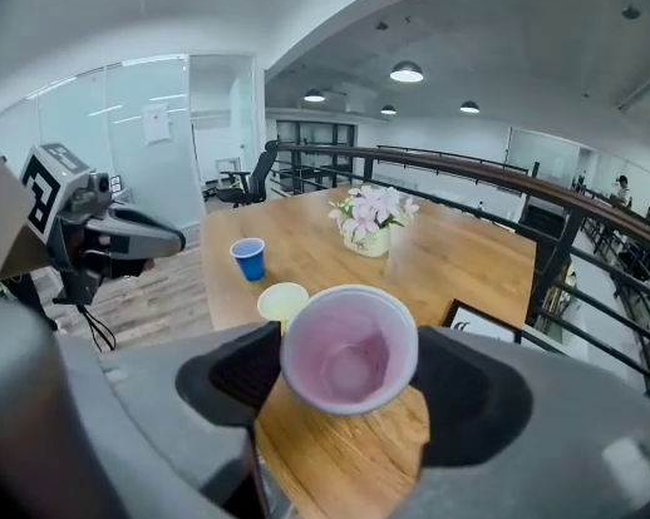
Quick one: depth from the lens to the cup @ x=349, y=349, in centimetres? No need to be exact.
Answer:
11 cm
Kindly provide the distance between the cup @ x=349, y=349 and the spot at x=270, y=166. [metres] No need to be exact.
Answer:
2.60 m
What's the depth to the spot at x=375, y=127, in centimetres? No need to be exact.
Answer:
594 cm
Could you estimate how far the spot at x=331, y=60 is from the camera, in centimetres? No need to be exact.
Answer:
311 cm
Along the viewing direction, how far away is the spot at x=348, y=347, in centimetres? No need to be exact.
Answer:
11 cm
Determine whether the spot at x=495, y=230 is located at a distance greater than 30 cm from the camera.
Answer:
yes
